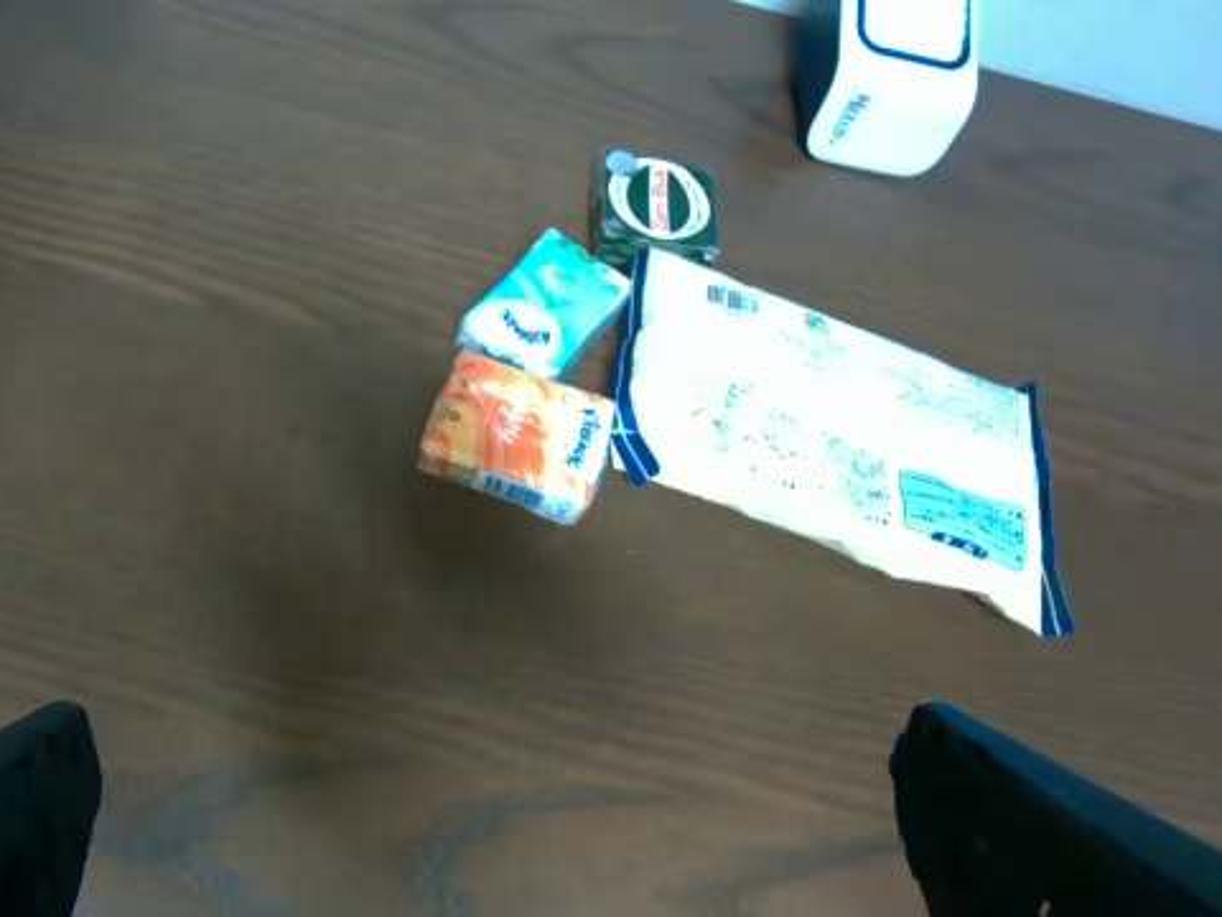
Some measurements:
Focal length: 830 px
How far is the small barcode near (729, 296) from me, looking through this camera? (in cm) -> The camera is 38.4 centimeters from the small barcode near (729, 296).
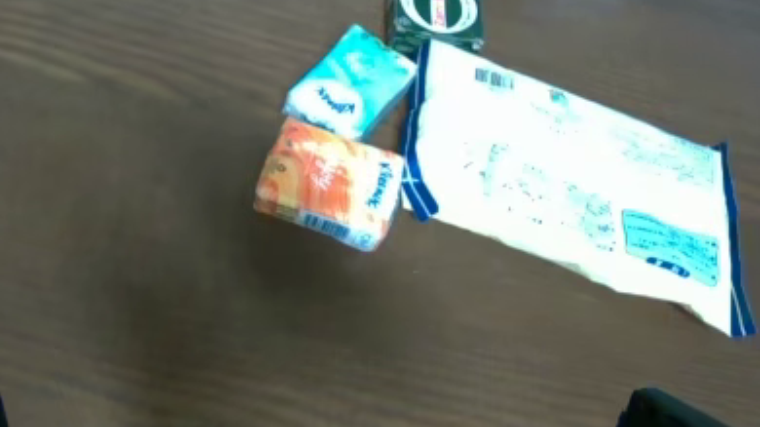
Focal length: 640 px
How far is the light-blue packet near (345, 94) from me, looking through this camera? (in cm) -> The camera is 37.0 centimeters from the light-blue packet near (345, 94).
